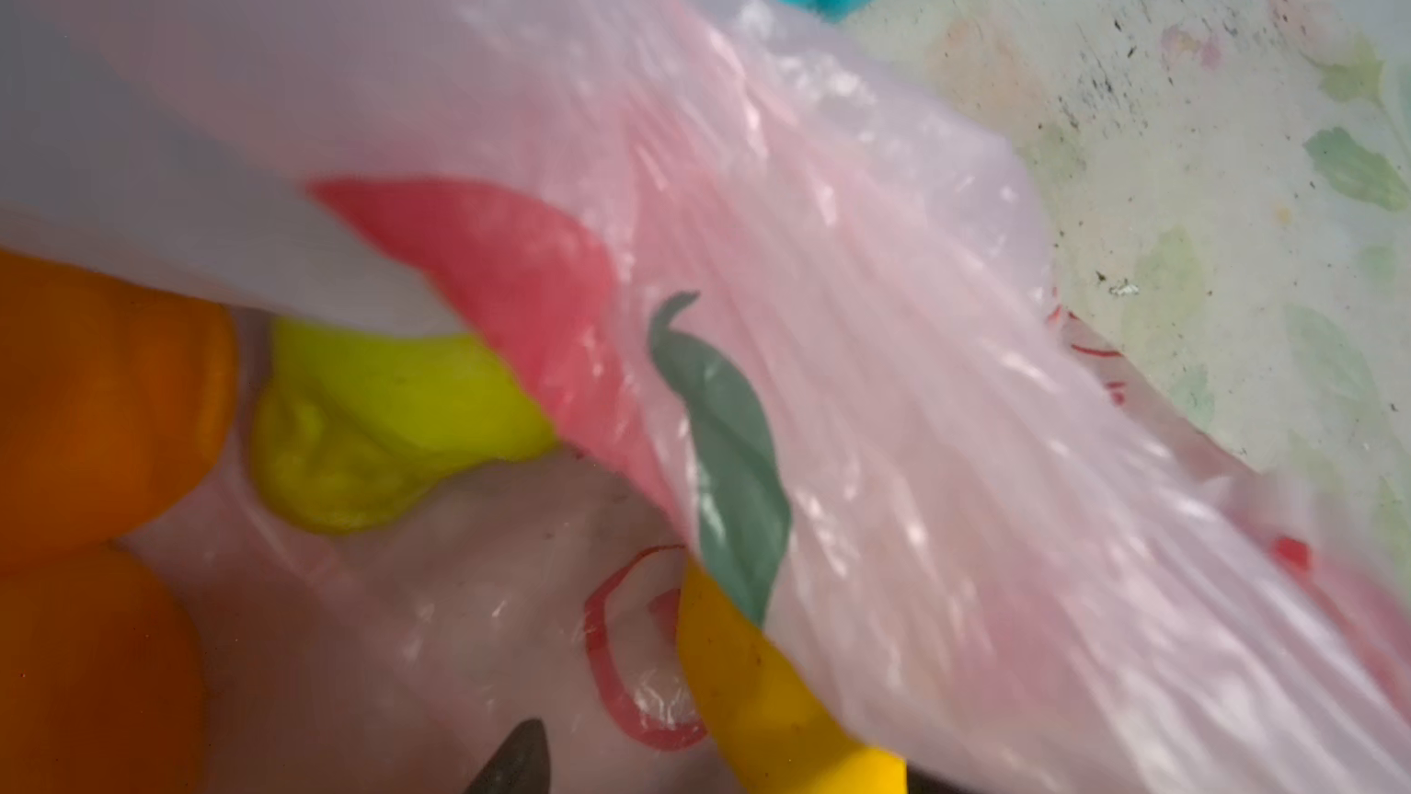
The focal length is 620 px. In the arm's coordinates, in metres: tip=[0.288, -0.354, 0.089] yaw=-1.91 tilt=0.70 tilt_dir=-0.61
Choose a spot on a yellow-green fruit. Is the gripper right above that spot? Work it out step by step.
Yellow-green fruit: at (398, 419)
Going straight down, the gripper lands at: (658, 655)
Offset right in the picture ≈ -0.053 m
Offset up in the picture ≈ 0.049 m
Picture right, in the arm's axes = (cos(yaw), sin(yaw)) = (cos(-1.91), sin(-1.91)) = (-0.333, -0.943)
Picture up, in the arm's axes = (-sin(yaw), cos(yaw)) = (0.943, -0.333)
Move = offset right * picture right + offset up * picture up = -0.053 * (-0.333, -0.943) + 0.049 * (0.943, -0.333) = (0.064, 0.034) m
Target = tip + move = (0.288, -0.354) + (0.064, 0.034) = (0.352, -0.320) m
Distance to move = sqrt(0.064^2 + 0.034^2) = 0.072 m
Lined up (within 0.02 m)? 0.072 >= 0.02, so no
